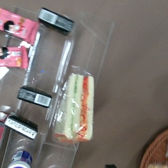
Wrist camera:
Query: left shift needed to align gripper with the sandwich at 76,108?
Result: no
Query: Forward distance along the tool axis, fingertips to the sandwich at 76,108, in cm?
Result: 21.6 cm
